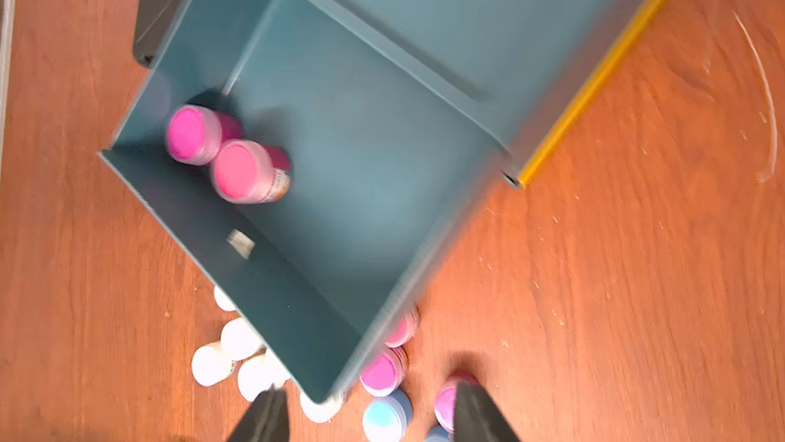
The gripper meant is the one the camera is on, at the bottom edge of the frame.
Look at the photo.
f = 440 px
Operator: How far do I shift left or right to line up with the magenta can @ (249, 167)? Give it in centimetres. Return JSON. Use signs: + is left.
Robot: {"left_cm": 7.5}
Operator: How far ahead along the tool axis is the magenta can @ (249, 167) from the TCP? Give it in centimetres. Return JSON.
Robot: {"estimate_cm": 15.9}
